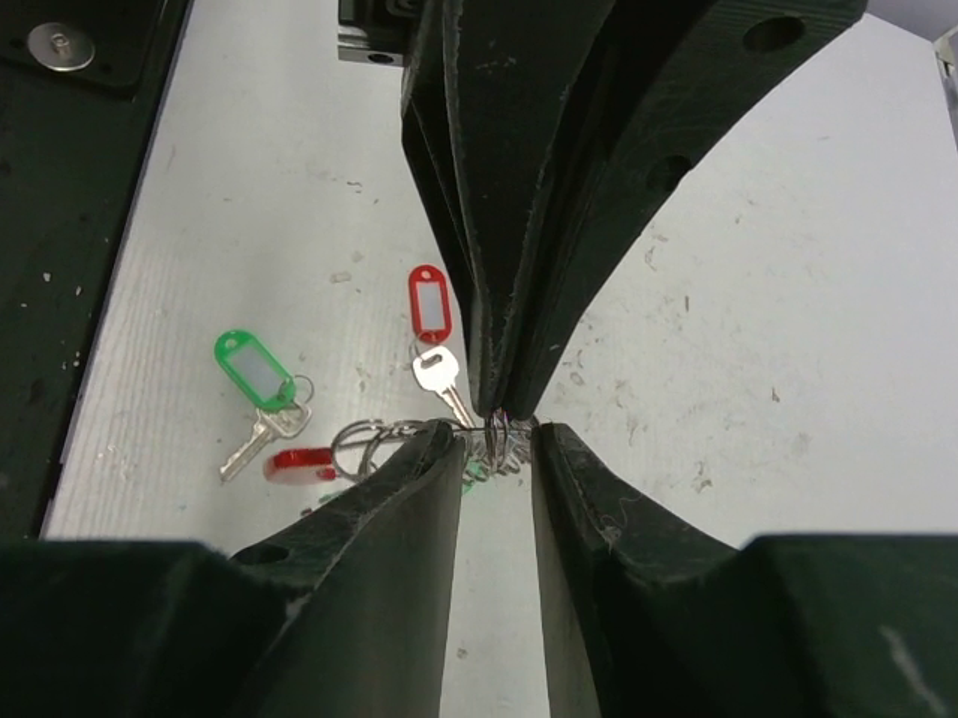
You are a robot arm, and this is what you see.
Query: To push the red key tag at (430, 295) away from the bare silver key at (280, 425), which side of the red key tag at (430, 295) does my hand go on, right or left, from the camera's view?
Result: Left.
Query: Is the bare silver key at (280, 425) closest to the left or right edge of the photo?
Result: Left.
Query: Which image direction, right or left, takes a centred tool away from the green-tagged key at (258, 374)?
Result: Right.
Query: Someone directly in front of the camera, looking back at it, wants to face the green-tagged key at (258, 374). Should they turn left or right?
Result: Right.
